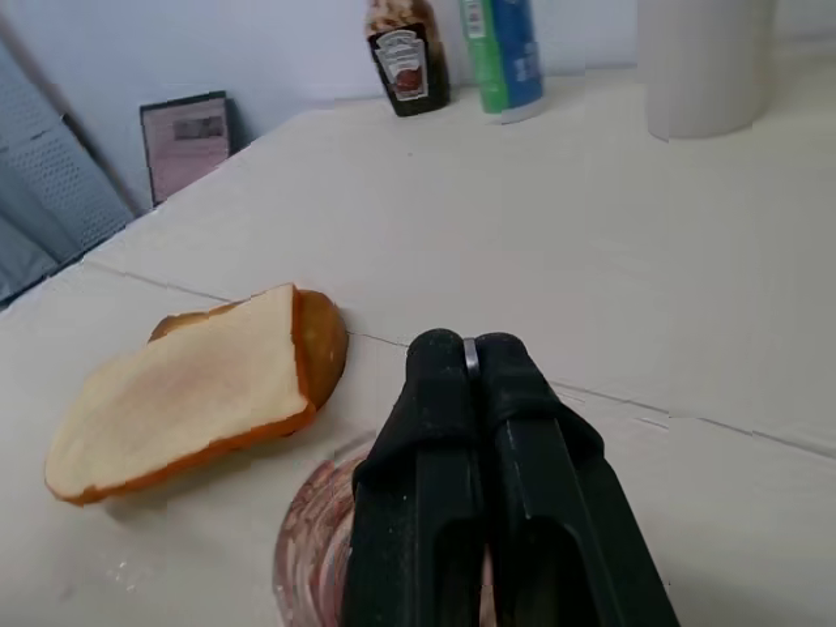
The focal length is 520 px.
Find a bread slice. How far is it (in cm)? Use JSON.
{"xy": [218, 385], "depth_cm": 24.9}
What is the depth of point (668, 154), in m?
0.342
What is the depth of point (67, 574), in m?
0.230
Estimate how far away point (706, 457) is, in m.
0.177
